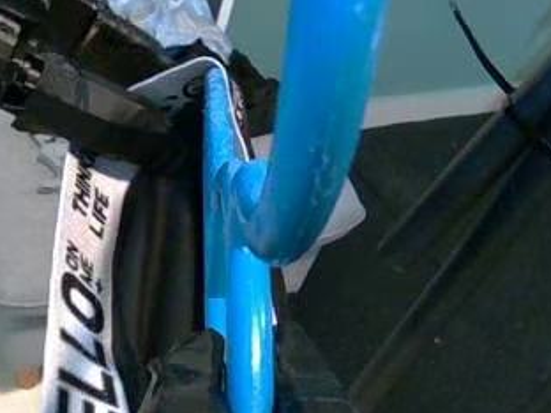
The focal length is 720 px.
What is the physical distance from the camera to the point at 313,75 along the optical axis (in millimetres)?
63

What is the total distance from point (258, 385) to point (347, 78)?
0.04m

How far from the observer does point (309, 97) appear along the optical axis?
0.207 feet

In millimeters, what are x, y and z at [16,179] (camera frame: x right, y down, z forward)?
(-299, -33, 793)

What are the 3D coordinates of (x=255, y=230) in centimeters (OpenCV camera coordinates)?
(-0.2, 0.2, 7.3)

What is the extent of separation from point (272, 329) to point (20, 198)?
744mm

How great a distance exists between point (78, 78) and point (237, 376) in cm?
17.0

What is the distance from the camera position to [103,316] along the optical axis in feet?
0.65

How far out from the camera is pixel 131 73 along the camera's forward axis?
0.26m

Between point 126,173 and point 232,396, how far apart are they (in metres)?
0.17

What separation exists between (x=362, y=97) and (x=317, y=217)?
0.01 meters

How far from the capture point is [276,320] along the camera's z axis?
0.305 feet

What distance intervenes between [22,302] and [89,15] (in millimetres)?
526

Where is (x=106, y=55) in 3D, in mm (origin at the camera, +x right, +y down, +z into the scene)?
(-60, -54, 250)

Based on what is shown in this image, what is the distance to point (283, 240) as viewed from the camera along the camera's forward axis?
0.234 ft

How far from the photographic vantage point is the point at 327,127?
0.209ft

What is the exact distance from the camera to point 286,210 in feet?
0.22

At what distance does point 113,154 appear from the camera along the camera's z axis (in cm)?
23.3
